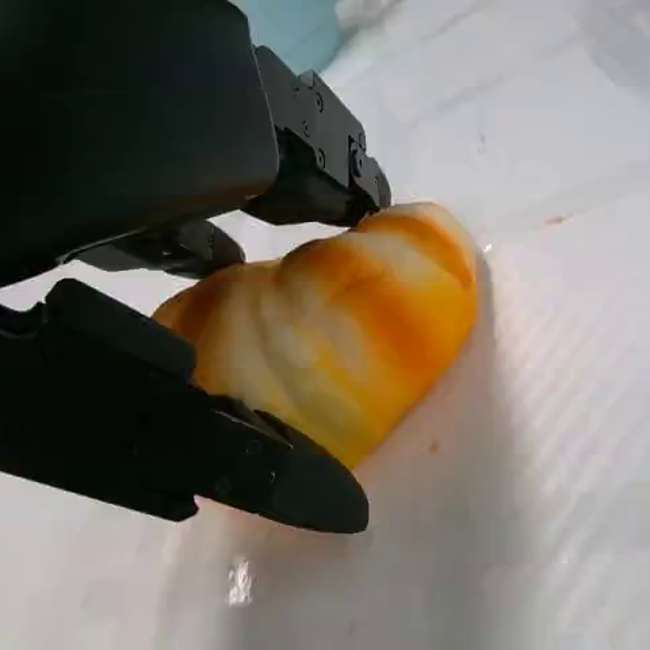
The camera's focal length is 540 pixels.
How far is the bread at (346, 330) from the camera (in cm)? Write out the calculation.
Physical span ≈ 4.9 cm
Edge pixels: (294, 249), (403, 417)
Span in the image = √((403 - 294)² + (417 - 249)²) = 200 px
Distance from the camera = focal length × physical span / span in the image = 540 × 4.9 / 200 = 13.2 cm
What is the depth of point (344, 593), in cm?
11.9
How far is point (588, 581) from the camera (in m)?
0.094
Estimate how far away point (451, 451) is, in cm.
12.6
